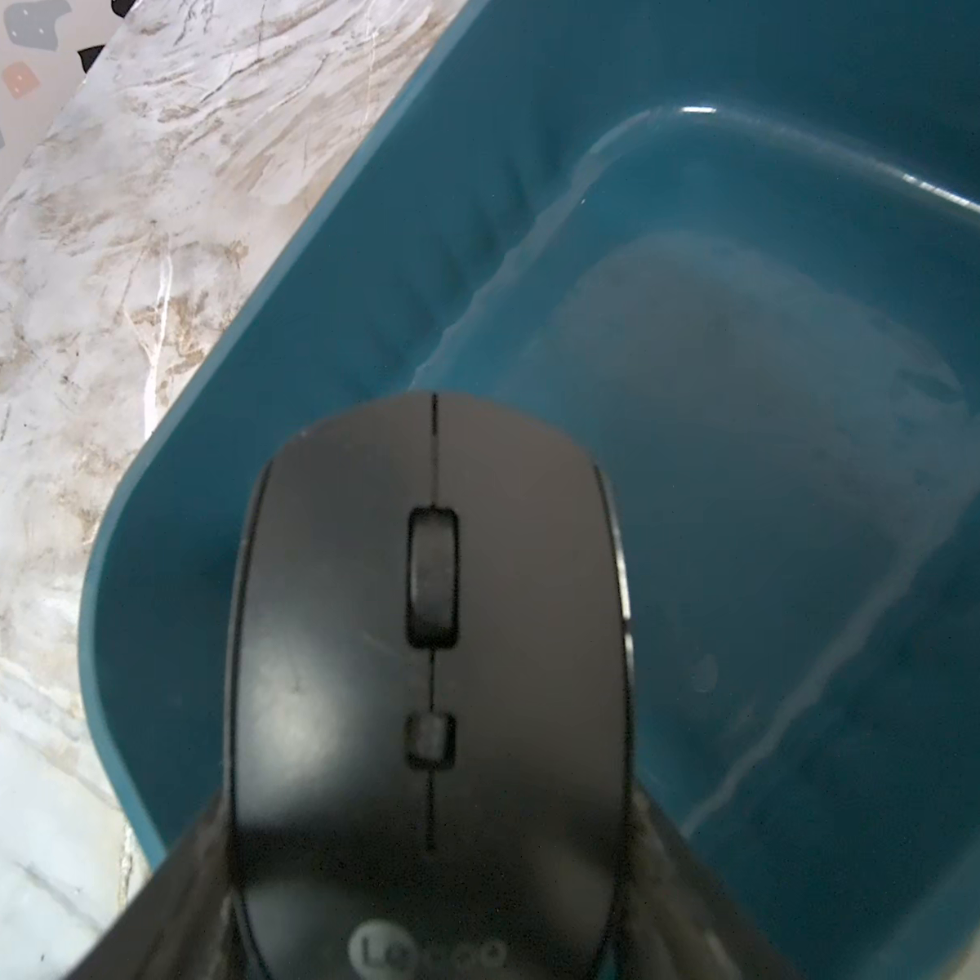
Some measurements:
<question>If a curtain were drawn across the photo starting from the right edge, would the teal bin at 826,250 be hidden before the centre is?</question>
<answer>Yes.</answer>
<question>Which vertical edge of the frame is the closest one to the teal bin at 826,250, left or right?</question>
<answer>Right.</answer>
